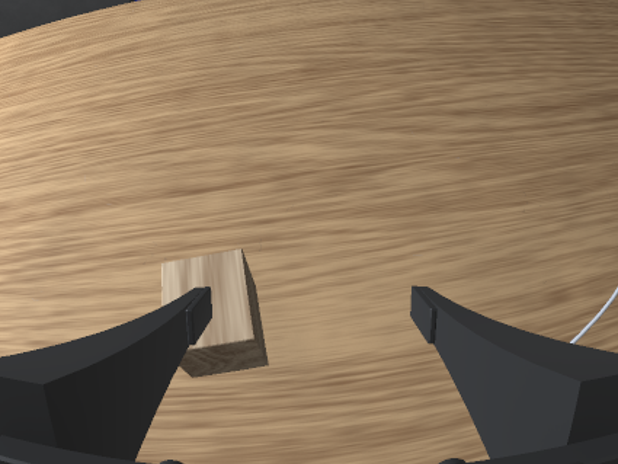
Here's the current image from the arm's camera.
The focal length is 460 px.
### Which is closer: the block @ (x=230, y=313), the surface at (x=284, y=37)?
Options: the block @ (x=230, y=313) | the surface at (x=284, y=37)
the block @ (x=230, y=313)

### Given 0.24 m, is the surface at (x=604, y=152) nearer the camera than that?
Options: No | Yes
No

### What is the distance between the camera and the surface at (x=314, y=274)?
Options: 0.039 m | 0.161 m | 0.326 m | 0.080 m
0.326 m

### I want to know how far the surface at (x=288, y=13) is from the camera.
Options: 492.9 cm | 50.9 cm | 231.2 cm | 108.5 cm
50.9 cm

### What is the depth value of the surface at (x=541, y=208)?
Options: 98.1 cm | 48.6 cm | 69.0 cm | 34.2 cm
34.2 cm

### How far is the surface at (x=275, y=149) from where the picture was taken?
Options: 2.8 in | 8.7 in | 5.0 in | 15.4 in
15.4 in

